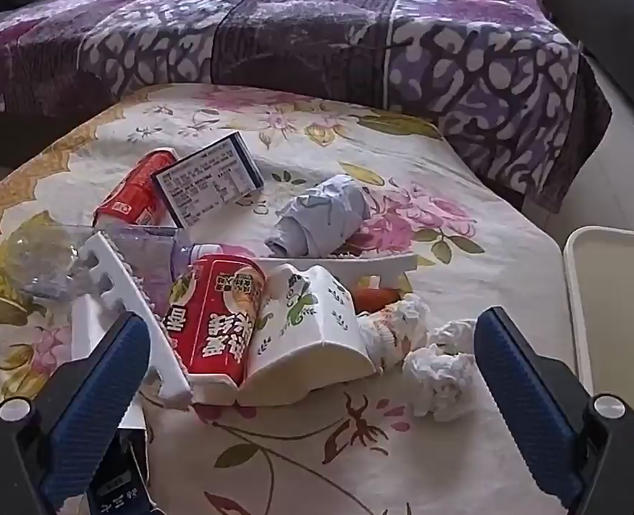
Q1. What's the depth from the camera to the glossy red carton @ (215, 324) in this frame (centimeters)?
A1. I'd say 24.8 cm.

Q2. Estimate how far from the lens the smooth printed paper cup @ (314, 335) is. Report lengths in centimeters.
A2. Close to 22.7 cm.

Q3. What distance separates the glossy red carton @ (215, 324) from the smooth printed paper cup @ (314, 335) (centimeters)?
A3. Roughly 6.0 cm in a straight line.

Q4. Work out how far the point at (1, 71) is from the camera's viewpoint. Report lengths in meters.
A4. 0.724 m, roughly.

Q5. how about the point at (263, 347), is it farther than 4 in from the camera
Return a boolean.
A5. true

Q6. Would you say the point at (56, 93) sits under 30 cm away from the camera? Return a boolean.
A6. false

